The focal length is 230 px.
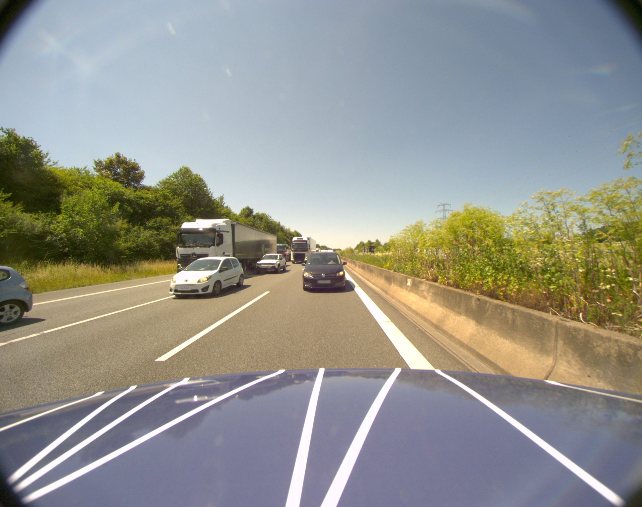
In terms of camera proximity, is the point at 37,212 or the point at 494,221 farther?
the point at 37,212

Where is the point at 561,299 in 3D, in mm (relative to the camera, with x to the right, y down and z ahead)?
(2593, 466, 2440)

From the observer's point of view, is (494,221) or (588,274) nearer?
(588,274)

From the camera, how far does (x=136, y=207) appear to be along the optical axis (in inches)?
950

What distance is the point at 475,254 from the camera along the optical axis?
13.8 ft

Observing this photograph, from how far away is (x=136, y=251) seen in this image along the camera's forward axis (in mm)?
20451

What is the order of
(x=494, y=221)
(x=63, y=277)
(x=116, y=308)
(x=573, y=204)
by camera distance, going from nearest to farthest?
(x=573, y=204) < (x=494, y=221) < (x=116, y=308) < (x=63, y=277)

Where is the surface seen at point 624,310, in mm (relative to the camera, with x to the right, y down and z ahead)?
(2869, 513, 2143)

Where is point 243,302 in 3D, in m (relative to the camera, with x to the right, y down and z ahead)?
(-2.79, 1.63, 7.96)

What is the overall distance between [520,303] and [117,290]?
15.3m

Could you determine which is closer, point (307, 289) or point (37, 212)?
point (307, 289)

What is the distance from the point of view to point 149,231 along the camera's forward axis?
23.0 m

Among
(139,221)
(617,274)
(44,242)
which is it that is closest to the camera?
(617,274)

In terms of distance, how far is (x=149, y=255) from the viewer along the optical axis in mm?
21240

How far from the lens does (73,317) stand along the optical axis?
252 inches

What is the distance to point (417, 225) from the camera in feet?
25.1

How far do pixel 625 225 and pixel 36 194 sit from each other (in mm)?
29164

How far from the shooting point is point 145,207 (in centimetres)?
2518

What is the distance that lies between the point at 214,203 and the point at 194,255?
28.4 meters

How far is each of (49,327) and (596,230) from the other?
396 inches

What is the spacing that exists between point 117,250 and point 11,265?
499 centimetres

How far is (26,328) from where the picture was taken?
18.3ft

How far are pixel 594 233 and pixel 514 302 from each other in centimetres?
111
